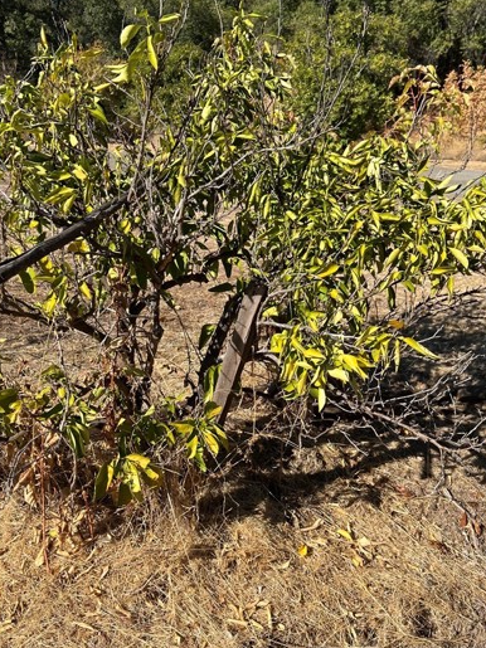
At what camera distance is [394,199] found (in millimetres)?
2234

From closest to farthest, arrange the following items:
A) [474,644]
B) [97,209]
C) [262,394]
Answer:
1. [97,209]
2. [474,644]
3. [262,394]

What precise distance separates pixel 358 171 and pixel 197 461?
124cm

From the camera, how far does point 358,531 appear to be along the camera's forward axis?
282cm

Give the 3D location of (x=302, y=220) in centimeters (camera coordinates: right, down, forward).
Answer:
(22, -37, 235)

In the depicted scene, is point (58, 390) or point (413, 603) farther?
point (413, 603)

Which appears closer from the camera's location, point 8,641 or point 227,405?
point 8,641

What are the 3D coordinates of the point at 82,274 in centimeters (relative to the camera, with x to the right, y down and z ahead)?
(-59, -18, 235)

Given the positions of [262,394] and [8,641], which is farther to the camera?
[262,394]

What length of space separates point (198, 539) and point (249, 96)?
1.72 meters

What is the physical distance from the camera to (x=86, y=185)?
2003 millimetres

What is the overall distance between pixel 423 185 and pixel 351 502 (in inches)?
58.1

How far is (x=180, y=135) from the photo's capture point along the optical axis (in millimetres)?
2138

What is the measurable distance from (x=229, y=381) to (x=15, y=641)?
1.16 meters

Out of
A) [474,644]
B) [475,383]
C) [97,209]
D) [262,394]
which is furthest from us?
[475,383]

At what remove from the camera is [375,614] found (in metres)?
2.44

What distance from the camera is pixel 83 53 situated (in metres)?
2.07

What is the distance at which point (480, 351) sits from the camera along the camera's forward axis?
459 centimetres

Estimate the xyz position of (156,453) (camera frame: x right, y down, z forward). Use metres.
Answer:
(-0.30, 0.45, 2.23)

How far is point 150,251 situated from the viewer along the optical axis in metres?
2.32

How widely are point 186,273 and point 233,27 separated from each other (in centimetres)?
95

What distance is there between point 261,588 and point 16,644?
881 millimetres

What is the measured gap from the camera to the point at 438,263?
217 centimetres
